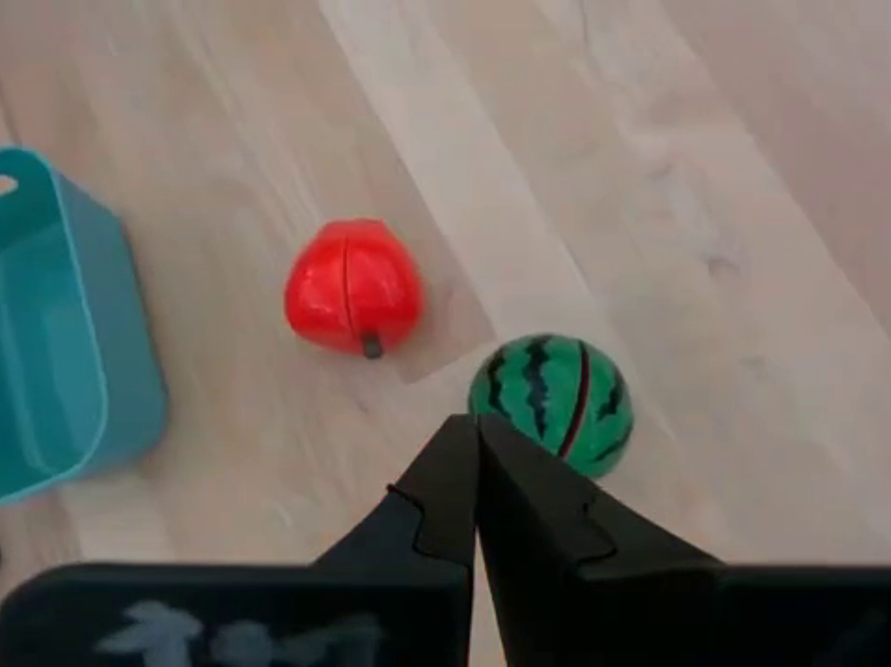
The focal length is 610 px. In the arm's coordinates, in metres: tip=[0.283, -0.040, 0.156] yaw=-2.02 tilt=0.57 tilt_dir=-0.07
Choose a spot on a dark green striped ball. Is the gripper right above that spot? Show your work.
Dark green striped ball: at (554, 401)
Where the gripper would land: (521, 434)
Error right in the picture ≈ 0.014 m
Error up in the picture ≈ 0.011 m
Picture right, in the arm's axes = (cos(yaw), sin(yaw)) = (cos(-2.02), sin(-2.02)) = (-0.434, -0.901)
Picture up, in the arm's axes = (-sin(yaw), cos(yaw)) = (0.901, -0.434)
Move = error right × picture right + error up × picture up = 0.014 × (-0.434, -0.901) + 0.011 × (0.901, -0.434) = (0.004, -0.017) m
New position = tip + move = (0.283, -0.040) + (0.004, -0.017) = (0.287, -0.057) m
Length of the move = √(0.004² + (-0.017)²) = 0.017 m
Lined up (within 0.02 m)? 0.017 < 0.02, so yes
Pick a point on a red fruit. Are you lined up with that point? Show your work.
Red fruit: at (351, 289)
Where the gripper would land: (521, 434)
Error right in the picture ≈ -0.061 m
Error up in the picture ≈ 0.056 m
Picture right, in the arm's axes = (cos(yaw), sin(yaw)) = (cos(-2.02), sin(-2.02)) = (-0.434, -0.901)
Picture up, in the arm's axes = (-sin(yaw), cos(yaw)) = (0.901, -0.434)
Move = error right × picture right + error up × picture up = -0.061 × (-0.434, -0.901) + 0.056 × (0.901, -0.434) = (0.077, 0.031) m
New position = tip + move = (0.283, -0.040) + (0.077, 0.031) = (0.360, -0.009) m
Length of the move = √(0.077² + 0.031²) = 0.083 m
Lined up (within 0.02 m)? 0.083 ≥ 0.02, so no
